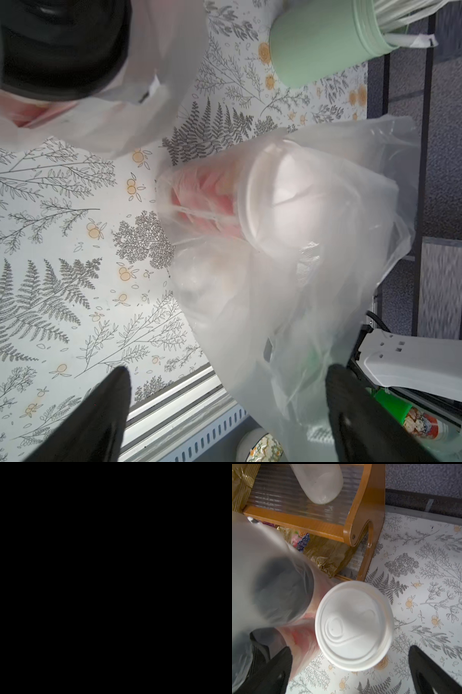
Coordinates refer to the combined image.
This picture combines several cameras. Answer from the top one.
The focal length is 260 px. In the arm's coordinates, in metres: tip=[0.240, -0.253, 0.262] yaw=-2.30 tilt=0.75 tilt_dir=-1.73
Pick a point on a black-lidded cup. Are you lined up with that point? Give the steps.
Black-lidded cup: pixel (63, 48)
Where the gripper would land if lowered vertically: (89, 262)
Error right in the image ≈ -0.039 m
Error up in the image ≈ 0.118 m
Image right, in the arm's axes = (cos(yaw), sin(yaw)) = (cos(-2.30), sin(-2.30)) = (-0.666, -0.746)
Image up, in the arm's axes = (-sin(yaw), cos(yaw)) = (0.746, -0.666)
Move = error right * image right + error up * image up = -0.039 * (-0.666, -0.746) + 0.118 * (0.746, -0.666) = (0.114, -0.049) m
New position = tip + move = (0.240, -0.253) + (0.114, -0.049) = (0.354, -0.302) m
Length of the move = sqrt(0.114^2 + (-0.049)^2) = 0.124 m
Lined up (within 0.02 m)? 0.124 >= 0.02, so no
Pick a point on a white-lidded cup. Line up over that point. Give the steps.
White-lidded cup: pixel (283, 208)
Where the gripper would land if lowered vertically: (89, 262)
Error right in the image ≈ 0.090 m
Error up in the image ≈ 0.056 m
Image right, in the arm's axes = (cos(yaw), sin(yaw)) = (cos(-2.30), sin(-2.30)) = (-0.666, -0.746)
Image up, in the arm's axes = (-sin(yaw), cos(yaw)) = (0.746, -0.666)
Move = error right * image right + error up * image up = 0.090 * (-0.666, -0.746) + 0.056 * (0.746, -0.666) = (-0.018, -0.104) m
New position = tip + move = (0.240, -0.253) + (-0.018, -0.104) = (0.222, -0.357) m
Length of the move = sqrt((-0.018)^2 + (-0.104)^2) = 0.106 m
Lined up to begin with (within 0.02 m)? 0.106 >= 0.02, so no
